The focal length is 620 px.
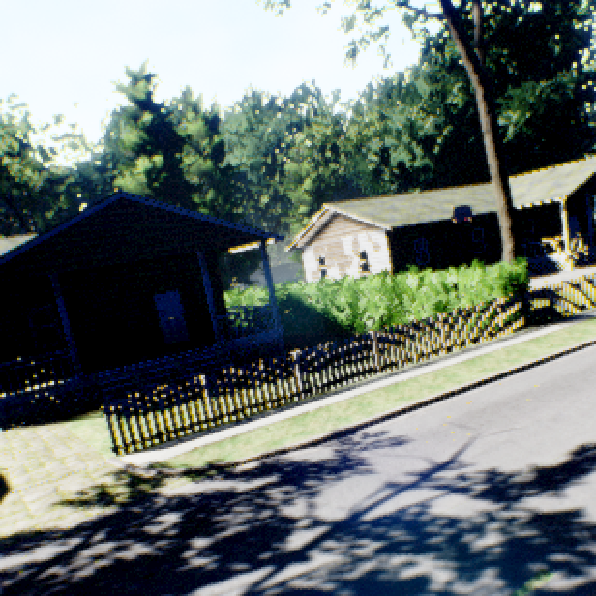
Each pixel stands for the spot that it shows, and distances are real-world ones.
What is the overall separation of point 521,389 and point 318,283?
17050 mm

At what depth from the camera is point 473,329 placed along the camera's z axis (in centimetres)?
1886

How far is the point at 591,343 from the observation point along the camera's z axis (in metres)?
16.1

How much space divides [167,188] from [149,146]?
4.35 metres

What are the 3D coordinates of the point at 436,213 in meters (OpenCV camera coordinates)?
(8.77, -5.08, 39.32)

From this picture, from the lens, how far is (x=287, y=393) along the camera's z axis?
56.4 feet

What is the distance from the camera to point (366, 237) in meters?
39.2

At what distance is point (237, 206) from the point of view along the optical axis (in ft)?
239

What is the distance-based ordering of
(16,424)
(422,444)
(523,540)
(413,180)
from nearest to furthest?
(523,540) → (422,444) → (16,424) → (413,180)

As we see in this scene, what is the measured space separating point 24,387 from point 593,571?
778 inches

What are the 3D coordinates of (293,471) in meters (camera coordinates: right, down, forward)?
(-0.07, 3.04, 10.50)

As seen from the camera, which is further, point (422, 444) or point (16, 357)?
point (16, 357)

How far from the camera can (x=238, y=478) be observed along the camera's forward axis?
10.6 metres

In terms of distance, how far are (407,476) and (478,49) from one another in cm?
1820

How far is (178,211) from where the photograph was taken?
72.4ft

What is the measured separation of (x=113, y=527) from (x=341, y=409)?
596cm

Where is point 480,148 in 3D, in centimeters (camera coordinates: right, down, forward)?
(1667, -1322, 5718)

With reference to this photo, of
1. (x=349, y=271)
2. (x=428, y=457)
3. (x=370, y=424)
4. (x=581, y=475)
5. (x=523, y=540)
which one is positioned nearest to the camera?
(x=523, y=540)

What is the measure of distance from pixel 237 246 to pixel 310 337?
20.1 feet

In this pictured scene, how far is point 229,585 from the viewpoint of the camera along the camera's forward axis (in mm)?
6933

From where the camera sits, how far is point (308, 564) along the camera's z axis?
7064mm

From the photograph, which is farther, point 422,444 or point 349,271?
point 349,271

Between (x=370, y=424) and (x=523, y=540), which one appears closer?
(x=523, y=540)
